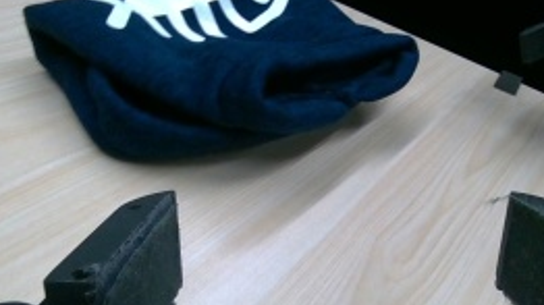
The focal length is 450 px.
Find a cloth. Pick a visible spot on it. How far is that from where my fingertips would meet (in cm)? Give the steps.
Where the fingertips would meet: pixel (339, 221), depth: about 11.4 cm
Cloth: pixel (208, 61), depth: about 23.0 cm
Ahead = object depth - fingertip depth = 23.0 - 11.4 = 11.6 cm
Right of the fingertips: about -5.7 cm
Down from the fingertips: about -7.4 cm
Distance = sqrt(ahead^2 + right^2 + down^2) = sqrt(11.6^2 + (-5.7)^2 + (-7.4)^2) = 14.9 cm
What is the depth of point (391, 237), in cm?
22.9
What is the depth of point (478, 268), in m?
0.225
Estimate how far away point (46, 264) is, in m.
0.176
